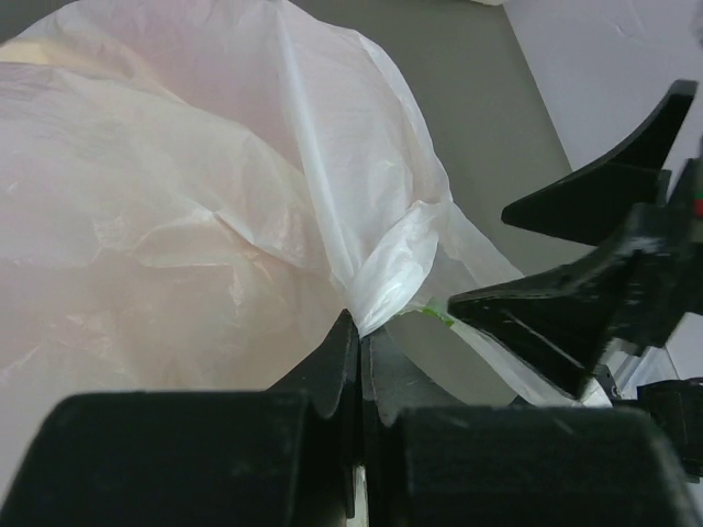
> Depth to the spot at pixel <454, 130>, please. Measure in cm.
50.4 centimeters
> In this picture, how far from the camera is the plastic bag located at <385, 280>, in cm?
14.0 centimeters
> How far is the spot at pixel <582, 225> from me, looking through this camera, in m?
0.276 meters
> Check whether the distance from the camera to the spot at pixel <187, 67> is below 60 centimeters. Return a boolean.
true
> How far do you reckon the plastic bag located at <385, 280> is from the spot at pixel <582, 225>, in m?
0.195 meters
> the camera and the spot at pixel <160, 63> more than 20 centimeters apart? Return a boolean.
true
